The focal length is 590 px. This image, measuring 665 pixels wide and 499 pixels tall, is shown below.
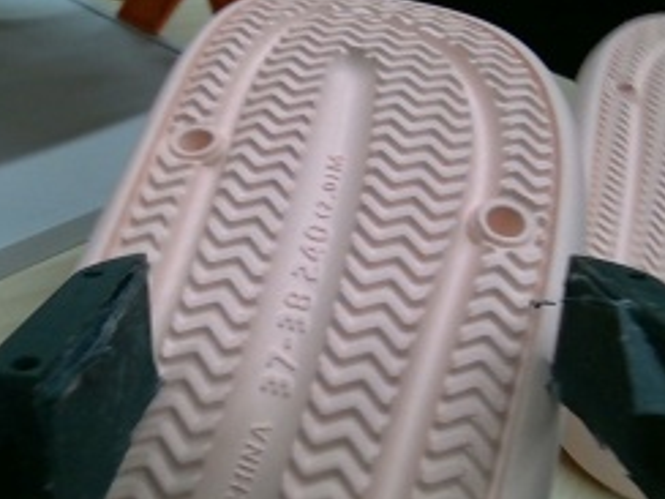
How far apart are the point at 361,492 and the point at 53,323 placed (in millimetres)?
51

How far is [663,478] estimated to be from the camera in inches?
2.94

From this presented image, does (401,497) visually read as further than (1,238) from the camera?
No

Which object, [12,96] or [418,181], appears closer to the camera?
[418,181]

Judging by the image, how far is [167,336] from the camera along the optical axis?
104mm

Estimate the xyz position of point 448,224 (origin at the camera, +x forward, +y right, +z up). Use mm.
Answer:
(121, 23, 5)

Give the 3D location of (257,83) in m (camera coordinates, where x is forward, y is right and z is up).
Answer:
(0.152, -0.019, 0.043)

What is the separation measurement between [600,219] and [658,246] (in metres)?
0.022

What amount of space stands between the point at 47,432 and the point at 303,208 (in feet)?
0.240

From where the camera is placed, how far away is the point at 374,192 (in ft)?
0.419

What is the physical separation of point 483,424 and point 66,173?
0.210m

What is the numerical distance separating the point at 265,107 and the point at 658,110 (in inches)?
7.97

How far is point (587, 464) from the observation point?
184 millimetres

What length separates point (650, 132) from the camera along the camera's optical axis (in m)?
0.259

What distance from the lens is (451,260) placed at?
0.377 ft

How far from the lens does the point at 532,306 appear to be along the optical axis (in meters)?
0.107

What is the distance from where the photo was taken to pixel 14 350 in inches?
2.69

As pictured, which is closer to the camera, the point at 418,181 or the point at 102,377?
the point at 102,377

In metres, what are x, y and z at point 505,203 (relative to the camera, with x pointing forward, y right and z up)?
(0.124, 0.036, 0.009)

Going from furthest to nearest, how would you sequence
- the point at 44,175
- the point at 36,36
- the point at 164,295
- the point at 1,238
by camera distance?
1. the point at 36,36
2. the point at 44,175
3. the point at 1,238
4. the point at 164,295

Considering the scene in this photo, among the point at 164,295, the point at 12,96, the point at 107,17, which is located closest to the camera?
the point at 164,295

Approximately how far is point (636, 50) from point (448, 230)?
0.755ft

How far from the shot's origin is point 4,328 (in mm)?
185
